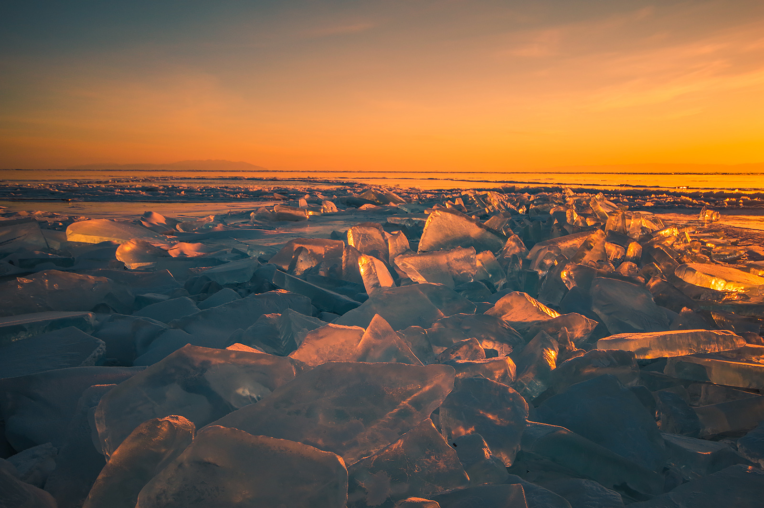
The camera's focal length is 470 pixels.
- depth reading for the large ice block located at [347, 406]: 1.50 meters
- sensor-to-pixel [238, 359] distance: 1.68 meters
- camera range to pixel [63, 400]: 1.88 meters
- pixel [555, 375] depth: 2.11 meters
- pixel [572, 416] depth: 1.84 meters
- Euclidean distance pixel [63, 400] to the large ice block located at [347, 406]: 1.22 meters
